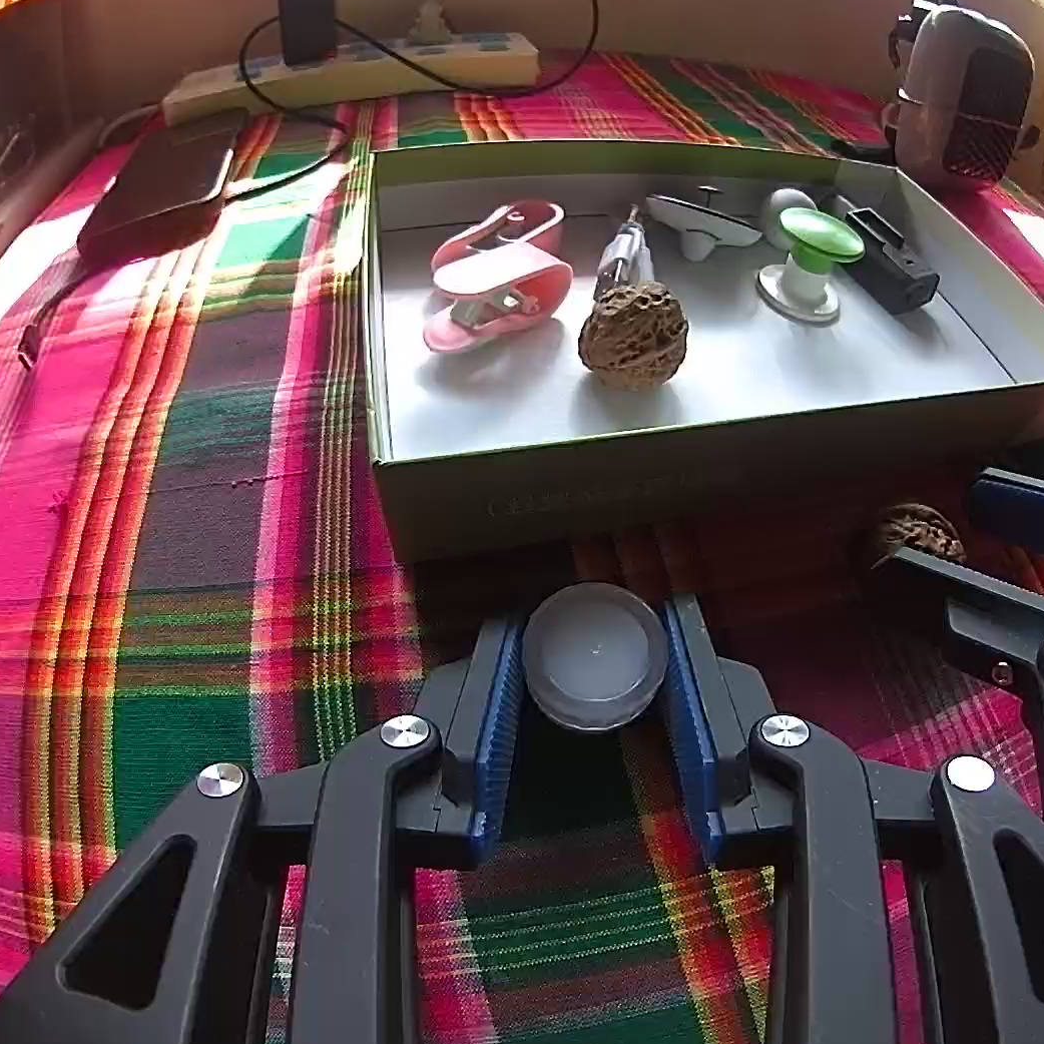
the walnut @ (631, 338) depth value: 15.8 cm.
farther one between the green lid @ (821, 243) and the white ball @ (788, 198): The white ball.
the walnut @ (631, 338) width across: 2.9 cm.
